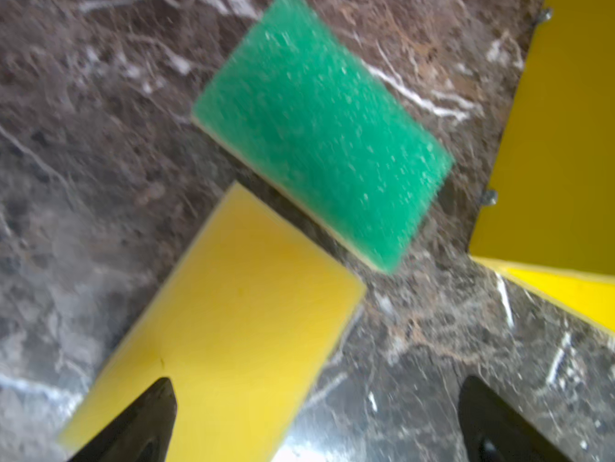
Looking at the image, the bright green sponge @ (294, 105) is positioned relative to the yellow sponge @ (242, 322) in this vertical direction: up.
Compared with the jaws, the yellow sponge @ (242, 322) is further to the left in the image.
